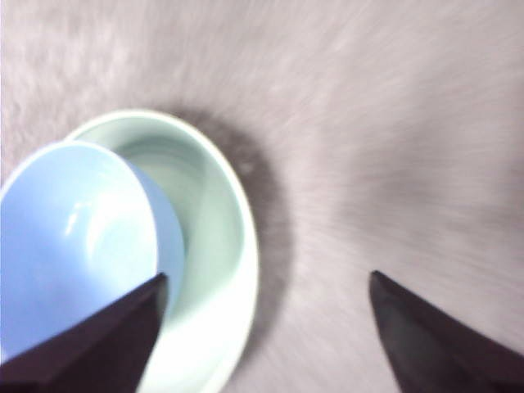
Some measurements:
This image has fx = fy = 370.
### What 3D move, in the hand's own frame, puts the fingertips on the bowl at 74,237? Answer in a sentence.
The gripper should go 5.2 inches left, 1.8 inches down and 4.8 inches forward.

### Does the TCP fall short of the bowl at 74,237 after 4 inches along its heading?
Yes

